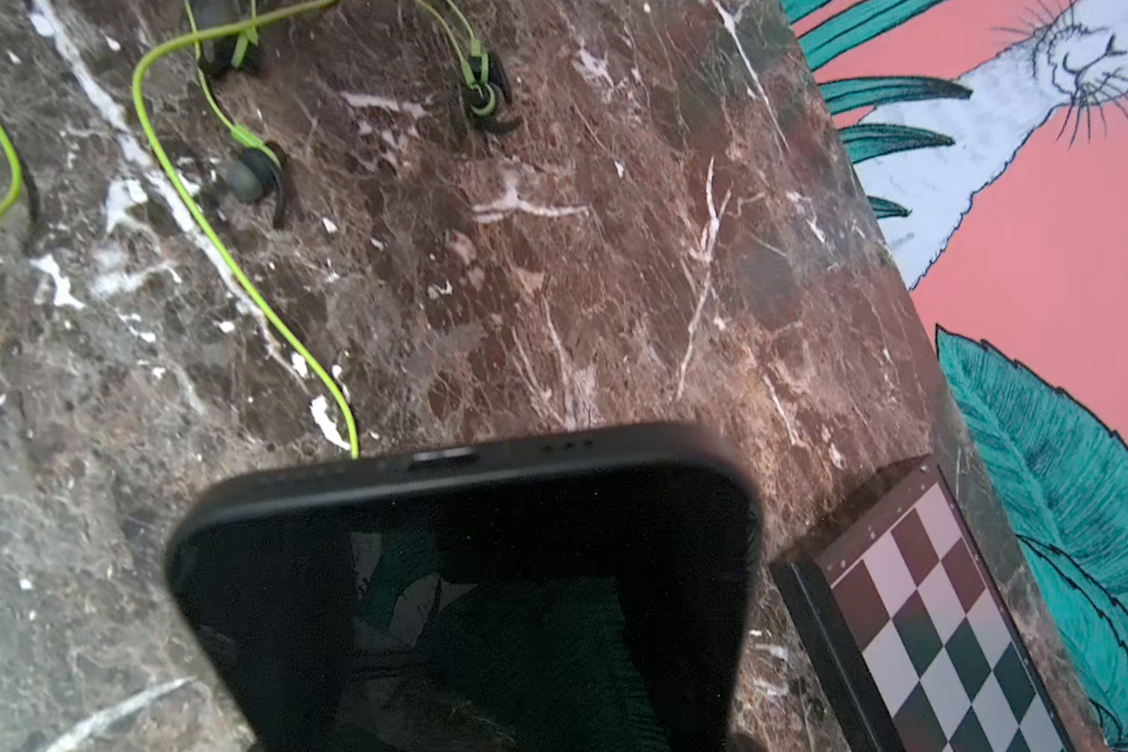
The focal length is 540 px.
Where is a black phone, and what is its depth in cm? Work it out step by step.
Position in the image: (464, 621)
Endpoints: (217, 670), (735, 672)
Apparent span = sqrt((735 - 217)**2 + (672 - 670)**2) = 518 px
Real span ~ 6.8 cm
Depth = focal length * real span / apparent span = 540 * 6.8 / 518 = 7.1 cm
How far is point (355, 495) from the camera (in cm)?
5.7
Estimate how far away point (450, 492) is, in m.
0.057
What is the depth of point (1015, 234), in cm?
39.3
